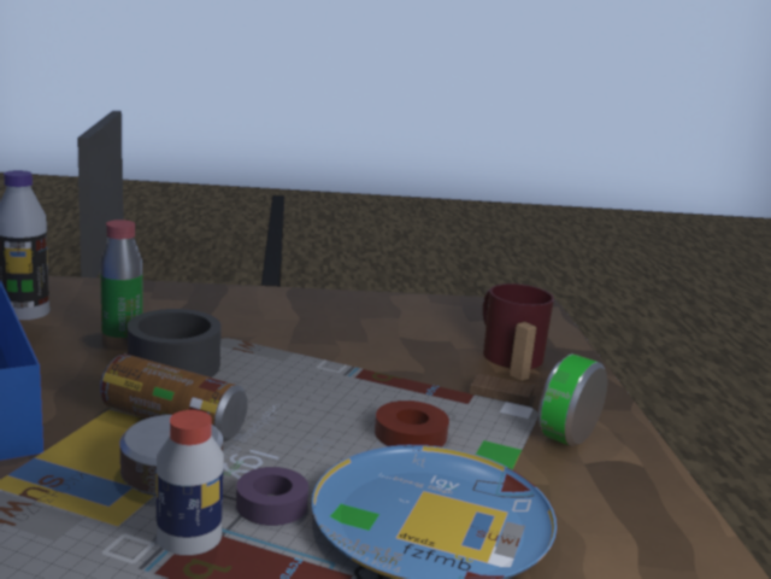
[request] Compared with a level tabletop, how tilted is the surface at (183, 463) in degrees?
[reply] 60
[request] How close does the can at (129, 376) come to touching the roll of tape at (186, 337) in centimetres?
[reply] 3.0
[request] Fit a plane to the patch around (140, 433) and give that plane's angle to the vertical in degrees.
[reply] 90
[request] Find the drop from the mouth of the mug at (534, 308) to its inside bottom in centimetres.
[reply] 7.4
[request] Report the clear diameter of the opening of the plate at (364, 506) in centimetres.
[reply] 19.4
